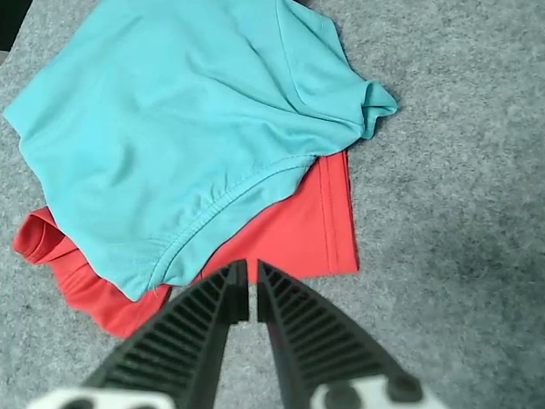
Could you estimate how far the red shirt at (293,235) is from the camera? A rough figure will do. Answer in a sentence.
The z-distance from the camera to the red shirt at (293,235) is 26 cm.
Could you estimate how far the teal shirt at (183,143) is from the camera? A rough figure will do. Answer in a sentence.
The z-distance from the camera to the teal shirt at (183,143) is 29 cm.
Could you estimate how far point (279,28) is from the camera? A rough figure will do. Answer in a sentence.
The z-distance from the camera to point (279,28) is 28 cm.
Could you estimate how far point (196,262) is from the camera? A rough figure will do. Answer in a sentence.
The z-distance from the camera to point (196,262) is 26 cm.
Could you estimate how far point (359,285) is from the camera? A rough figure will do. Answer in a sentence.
The z-distance from the camera to point (359,285) is 25 cm.
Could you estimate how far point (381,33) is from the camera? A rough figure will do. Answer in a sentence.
The z-distance from the camera to point (381,33) is 29 cm.
